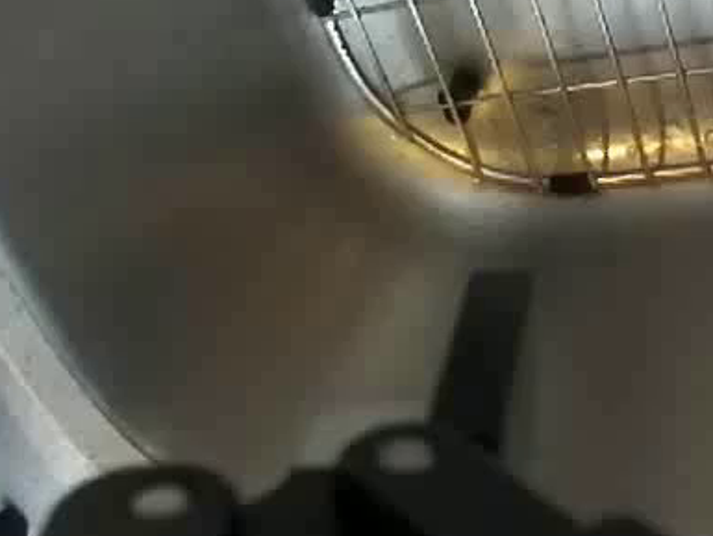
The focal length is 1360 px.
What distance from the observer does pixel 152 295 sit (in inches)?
21.09

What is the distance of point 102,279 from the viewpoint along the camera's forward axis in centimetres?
51.7

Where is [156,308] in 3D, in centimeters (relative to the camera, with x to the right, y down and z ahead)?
(-7.2, 1.4, 53.6)

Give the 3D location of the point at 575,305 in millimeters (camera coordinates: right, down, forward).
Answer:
(93, 16, 575)

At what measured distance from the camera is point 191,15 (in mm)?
565

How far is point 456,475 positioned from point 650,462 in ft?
1.276

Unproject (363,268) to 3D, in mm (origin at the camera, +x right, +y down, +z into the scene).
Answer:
(5, 0, 613)

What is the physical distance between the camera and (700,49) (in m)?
0.570

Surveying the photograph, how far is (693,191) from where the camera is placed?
0.594 m

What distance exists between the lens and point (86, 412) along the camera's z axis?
0.502m

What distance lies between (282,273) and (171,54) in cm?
10.1

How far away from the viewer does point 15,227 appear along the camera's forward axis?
0.484 meters

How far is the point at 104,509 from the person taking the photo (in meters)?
0.113

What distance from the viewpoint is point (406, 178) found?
2.111 ft
